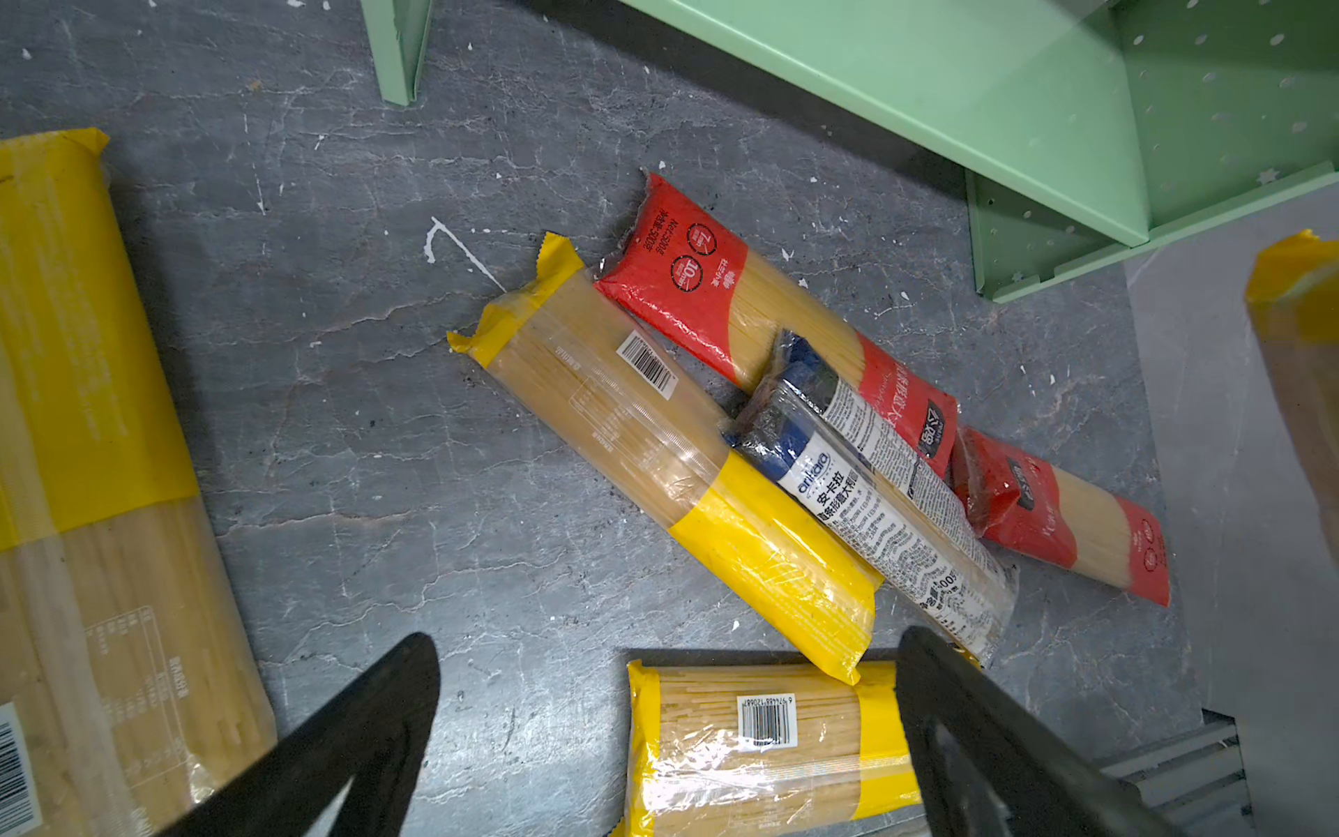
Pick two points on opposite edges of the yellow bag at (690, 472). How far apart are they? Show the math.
True size: about 28.3 cm
Edge pixels: (510, 293), (867, 647)
Apparent size = sqrt((867 - 510)^2 + (647 - 293)^2) = 503 px
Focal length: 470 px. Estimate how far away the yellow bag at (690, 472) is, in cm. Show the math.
Depth = focal length * true size / apparent size = 470 * 28.3 / 503 = 26.4 cm
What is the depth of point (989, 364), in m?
0.440
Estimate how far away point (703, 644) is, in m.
0.282
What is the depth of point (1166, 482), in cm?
56.0
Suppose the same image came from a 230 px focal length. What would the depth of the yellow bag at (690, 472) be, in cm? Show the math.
Depth = focal length * true size / apparent size = 230 * 28.3 / 503 = 12.9 cm
